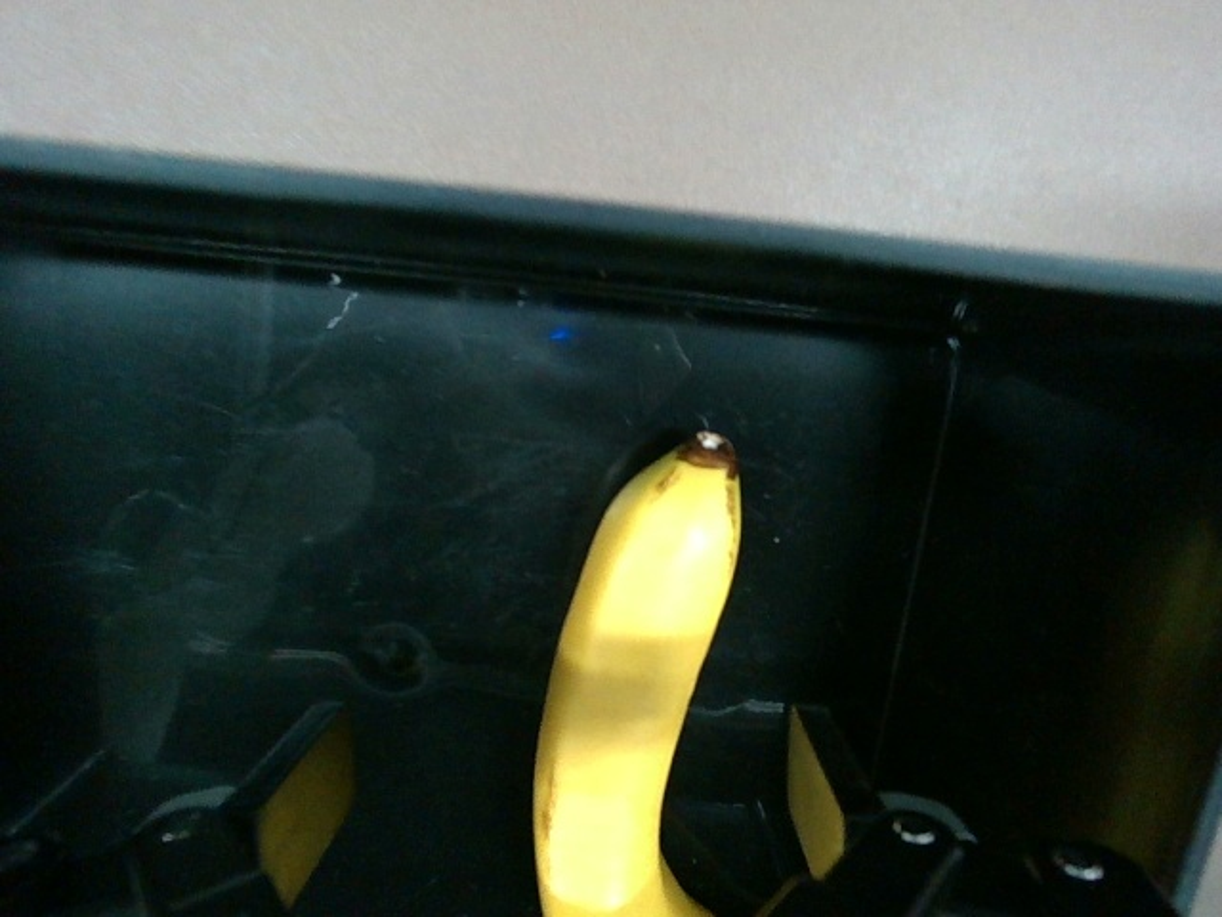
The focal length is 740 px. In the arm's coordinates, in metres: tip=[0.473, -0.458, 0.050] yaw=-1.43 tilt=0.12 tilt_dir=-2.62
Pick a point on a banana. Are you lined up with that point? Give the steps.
Banana: at (642, 629)
Where the gripper would land: (571, 714)
Error right in the picture ≈ 0.017 m
Error up in the picture ≈ 0.022 m
Picture right, in the arm's axes = (cos(yaw), sin(yaw)) = (cos(-1.43), sin(-1.43)) = (0.140, -0.990)
Picture up, in the arm's axes = (-sin(yaw), cos(yaw)) = (0.990, 0.140)
Move = error right × picture right + error up × picture up = 0.017 × (0.140, -0.990) + 0.022 × (0.990, 0.140) = (0.024, -0.014) m
Goal = tip + move = (0.473, -0.458) + (0.024, -0.014) = (0.497, -0.472) m
Distance to move = √(0.024² + (-0.014)²) = 0.028 m
Lined up (within 0.02 m)? 0.028 ≥ 0.02, so no
